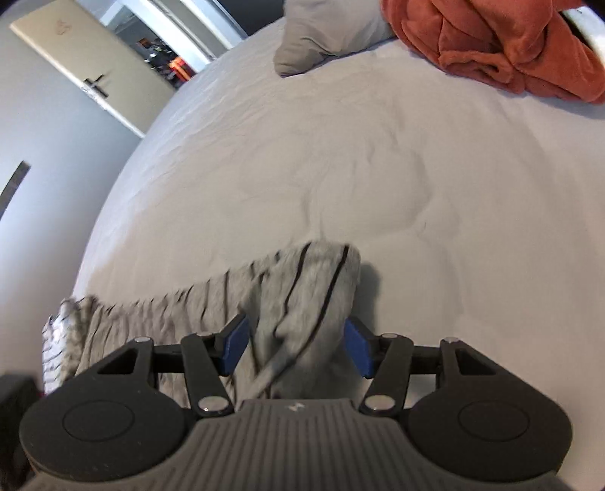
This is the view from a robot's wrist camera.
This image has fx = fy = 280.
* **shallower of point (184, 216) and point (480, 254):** point (480, 254)
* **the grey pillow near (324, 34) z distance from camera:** 43.5 centimetres
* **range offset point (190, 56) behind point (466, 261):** 261.3 centimetres
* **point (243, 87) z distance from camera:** 64.4 centimetres
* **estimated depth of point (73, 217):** 141.0 centimetres
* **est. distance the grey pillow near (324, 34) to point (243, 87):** 28.8 centimetres
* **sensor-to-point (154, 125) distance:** 115.3 centimetres
